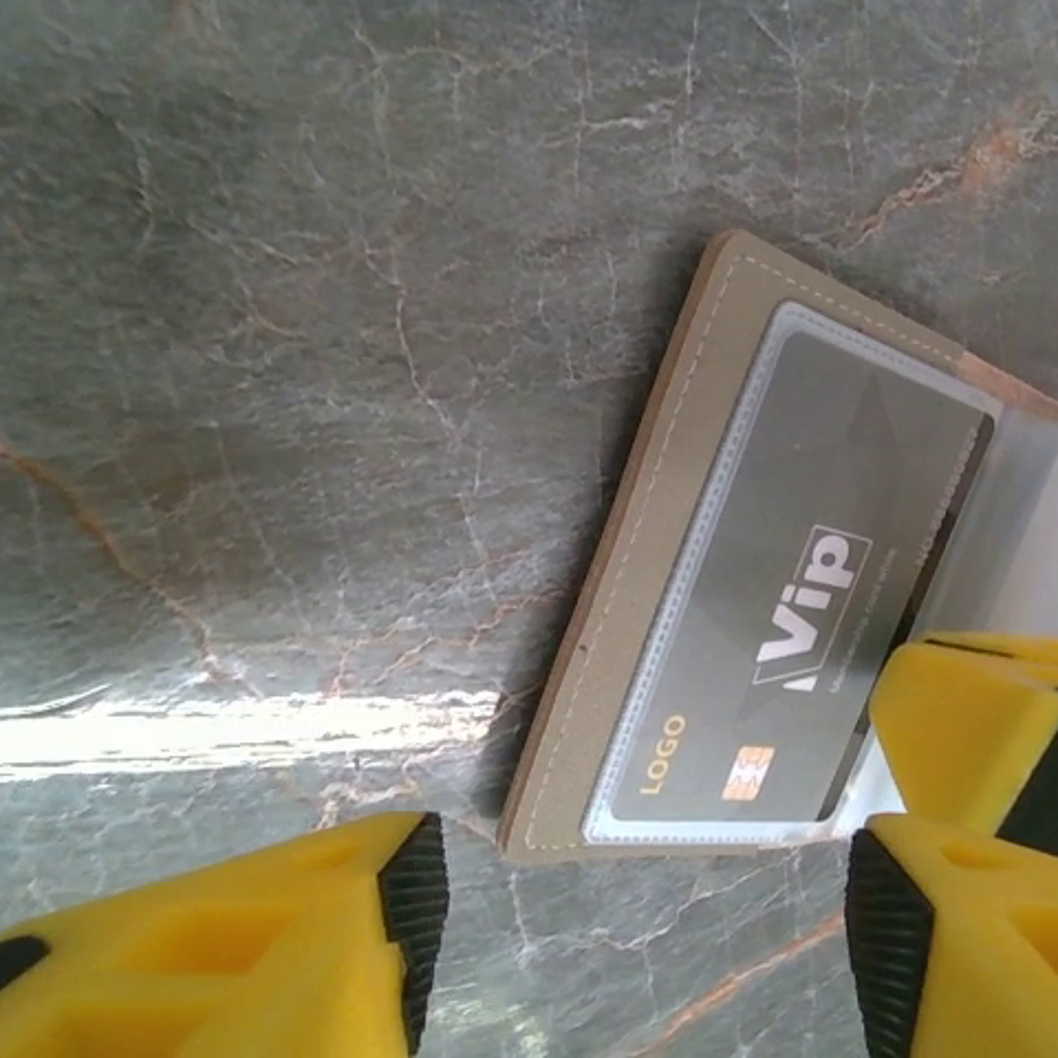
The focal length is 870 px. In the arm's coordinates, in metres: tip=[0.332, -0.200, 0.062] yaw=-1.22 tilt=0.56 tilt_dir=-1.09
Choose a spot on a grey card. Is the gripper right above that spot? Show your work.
Grey card: pixel (823, 596)
Where the gripper would land: (479, 657)
Offset right in the picture ≈ 0.059 m
Offset up in the picture ≈ -0.001 m
Picture right, in the arm's axes = (cos(yaw), sin(yaw)) = (cos(-1.22), sin(-1.22)) = (0.344, -0.939)
Picture up, in the arm's axes = (-sin(yaw), cos(yaw)) = (0.939, 0.344)
Move = offset right * picture right + offset up * picture up = 0.059 * (0.344, -0.939) + (-0.001) * (0.939, 0.344) = (0.019, -0.056) m
Goal = tip + move = (0.332, -0.200) + (0.019, -0.056) = (0.351, -0.256) m
Distance to move = sqrt(0.019^2 + (-0.056)^2) = 0.059 m
Lined up (within 0.02 m)? 0.059 >= 0.02, so no
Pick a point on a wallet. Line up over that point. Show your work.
Wallet: pixel (613, 640)
Where the gripper would land: (479, 657)
Offset right in the picture ≈ 0.021 m
Offset up in the picture ≈ -0.001 m
Picture right, in the arm's axes = (cos(yaw), sin(yaw)) = (cos(-1.22), sin(-1.22)) = (0.344, -0.939)
Picture up, in the arm's axes = (-sin(yaw), cos(yaw)) = (0.939, 0.344)
Move = offset right * picture right + offset up * picture up = 0.021 * (0.344, -0.939) + (-0.001) * (0.939, 0.344) = (0.006, -0.020) m
Goal = tip + move = (0.332, -0.200) + (0.006, -0.020) = (0.338, -0.220) m
Distance to move = sqrt(0.006^2 + (-0.020)^2) = 0.021 m
Lined up before moving (within 0.02 m)? 0.021 >= 0.02, so no
